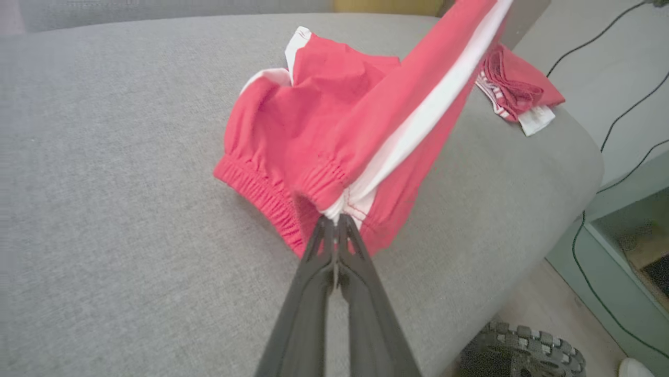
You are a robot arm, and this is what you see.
How much extra depth does the wheel at pixel (x=523, y=353) have over pixel (x=89, y=217)?
(A) 24.5 cm
(B) 4.2 cm
(C) 7.6 cm
(D) 13.7 cm
A
Which is the far one, the shorts at pixel (x=314, y=89) or pixel (x=115, y=157)?
(A) pixel (x=115, y=157)
(B) the shorts at pixel (x=314, y=89)
B
From where the camera sits, does pixel (x=183, y=270) lie nearer than pixel (x=492, y=88)?
(A) Yes
(B) No
A
